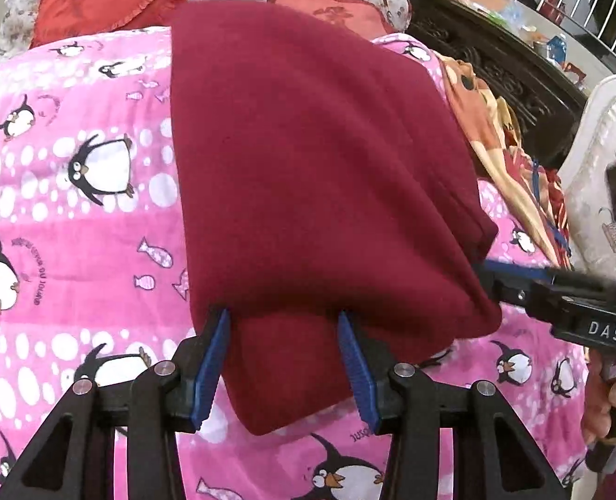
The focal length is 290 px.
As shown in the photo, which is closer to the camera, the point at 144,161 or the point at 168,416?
the point at 168,416

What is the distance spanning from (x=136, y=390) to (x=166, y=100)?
18.9cm

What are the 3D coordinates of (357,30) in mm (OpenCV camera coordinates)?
(146, -582, 593)

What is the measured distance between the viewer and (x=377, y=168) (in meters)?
0.129

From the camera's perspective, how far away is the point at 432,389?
68 millimetres

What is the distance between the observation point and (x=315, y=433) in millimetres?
129

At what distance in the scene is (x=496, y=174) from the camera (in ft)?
1.134

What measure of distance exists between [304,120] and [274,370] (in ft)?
0.370

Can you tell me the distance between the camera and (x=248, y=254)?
110 millimetres

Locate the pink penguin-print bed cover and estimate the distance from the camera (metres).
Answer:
(54, 241), 0.130 metres

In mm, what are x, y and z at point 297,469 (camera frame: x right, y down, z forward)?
(-3, 113, 117)

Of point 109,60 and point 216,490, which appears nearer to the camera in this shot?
point 216,490

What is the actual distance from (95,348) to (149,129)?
0.468ft

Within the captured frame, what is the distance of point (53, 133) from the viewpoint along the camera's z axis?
135mm

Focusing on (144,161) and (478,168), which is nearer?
(144,161)

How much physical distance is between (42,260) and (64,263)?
0.066 feet

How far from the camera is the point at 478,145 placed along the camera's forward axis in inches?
13.84

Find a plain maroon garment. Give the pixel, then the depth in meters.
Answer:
[314,185], 0.120 meters

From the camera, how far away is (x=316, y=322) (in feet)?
0.409
